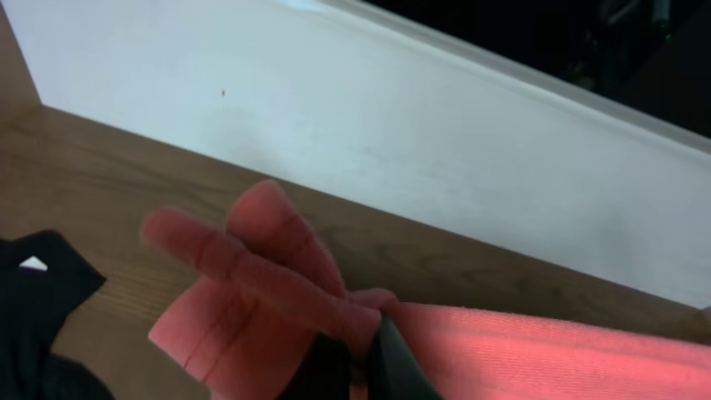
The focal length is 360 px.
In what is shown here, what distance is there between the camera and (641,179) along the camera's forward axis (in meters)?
0.663

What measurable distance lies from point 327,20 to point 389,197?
378 mm

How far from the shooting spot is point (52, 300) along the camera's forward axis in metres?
0.496

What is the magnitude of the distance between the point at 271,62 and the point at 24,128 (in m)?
0.491

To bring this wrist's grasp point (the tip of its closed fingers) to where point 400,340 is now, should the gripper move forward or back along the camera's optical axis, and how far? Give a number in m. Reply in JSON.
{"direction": "back", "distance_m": 0.022}

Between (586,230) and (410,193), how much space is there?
1.286 ft

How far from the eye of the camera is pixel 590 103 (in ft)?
1.914

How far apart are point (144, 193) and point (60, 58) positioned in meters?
0.278

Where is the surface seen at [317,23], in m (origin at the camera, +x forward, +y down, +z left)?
(0.538, -0.264, 0.062)

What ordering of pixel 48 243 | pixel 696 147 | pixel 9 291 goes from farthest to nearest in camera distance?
pixel 696 147, pixel 48 243, pixel 9 291

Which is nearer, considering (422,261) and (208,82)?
(208,82)

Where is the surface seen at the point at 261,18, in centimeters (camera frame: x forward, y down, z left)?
(54.1, -27.4, 14.6)

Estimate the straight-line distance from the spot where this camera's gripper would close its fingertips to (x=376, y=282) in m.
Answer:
0.603

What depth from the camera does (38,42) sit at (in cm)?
61.6

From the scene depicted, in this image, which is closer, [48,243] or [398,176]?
[48,243]

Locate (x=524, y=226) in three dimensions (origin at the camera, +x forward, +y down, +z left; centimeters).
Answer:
(79.4, 5.7, -36.7)

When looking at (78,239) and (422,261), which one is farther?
(422,261)

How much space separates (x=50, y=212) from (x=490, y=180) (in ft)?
2.541

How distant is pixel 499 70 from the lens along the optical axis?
0.561 meters

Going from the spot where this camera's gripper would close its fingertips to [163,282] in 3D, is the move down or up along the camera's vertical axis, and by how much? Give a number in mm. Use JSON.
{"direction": "down", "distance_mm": 96}

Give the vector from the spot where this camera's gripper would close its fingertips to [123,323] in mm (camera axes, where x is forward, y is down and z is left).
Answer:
(415, 143, 334)

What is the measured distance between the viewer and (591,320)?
0.788 m

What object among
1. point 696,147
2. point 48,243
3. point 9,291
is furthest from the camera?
point 696,147

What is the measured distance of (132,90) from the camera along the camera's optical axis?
0.664 m

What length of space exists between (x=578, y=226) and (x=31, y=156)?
1.070 metres

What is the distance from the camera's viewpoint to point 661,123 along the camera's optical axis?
61.5 cm

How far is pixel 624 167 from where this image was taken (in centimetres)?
64.9
